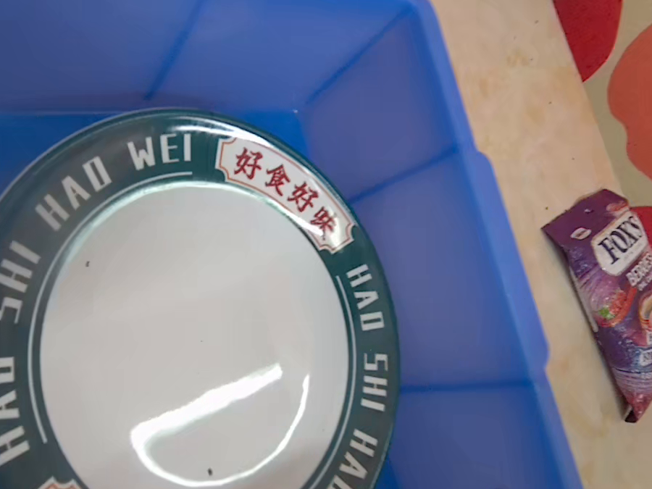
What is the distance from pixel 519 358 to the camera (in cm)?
20.2

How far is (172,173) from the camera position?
8.11 inches

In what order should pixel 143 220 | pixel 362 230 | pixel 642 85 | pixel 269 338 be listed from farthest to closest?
pixel 642 85, pixel 362 230, pixel 269 338, pixel 143 220

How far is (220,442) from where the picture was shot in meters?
0.196

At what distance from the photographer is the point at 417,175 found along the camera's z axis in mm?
226

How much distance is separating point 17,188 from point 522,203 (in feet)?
1.204

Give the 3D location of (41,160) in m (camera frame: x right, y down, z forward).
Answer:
(-0.101, -0.028, 0.167)

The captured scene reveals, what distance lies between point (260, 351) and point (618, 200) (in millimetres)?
421

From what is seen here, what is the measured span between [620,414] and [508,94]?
0.897 feet

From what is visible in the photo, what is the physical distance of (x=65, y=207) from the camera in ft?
0.574

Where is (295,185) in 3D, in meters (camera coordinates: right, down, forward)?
(-0.016, -0.027, 0.237)

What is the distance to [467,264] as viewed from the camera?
0.702ft

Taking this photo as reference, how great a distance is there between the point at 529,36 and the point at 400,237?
0.355 m

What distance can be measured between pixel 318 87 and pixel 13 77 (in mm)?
144

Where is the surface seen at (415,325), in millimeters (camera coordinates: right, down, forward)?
(43, 37, 241)

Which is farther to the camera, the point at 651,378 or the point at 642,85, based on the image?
the point at 642,85

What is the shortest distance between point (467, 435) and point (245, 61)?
18.7 centimetres

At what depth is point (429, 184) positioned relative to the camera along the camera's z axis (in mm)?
223

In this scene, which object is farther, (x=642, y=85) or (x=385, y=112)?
(x=642, y=85)

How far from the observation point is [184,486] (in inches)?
7.20

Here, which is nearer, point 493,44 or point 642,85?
point 493,44

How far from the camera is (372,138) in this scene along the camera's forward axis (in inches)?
9.61

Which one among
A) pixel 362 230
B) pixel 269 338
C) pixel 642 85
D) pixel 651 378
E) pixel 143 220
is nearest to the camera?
pixel 143 220
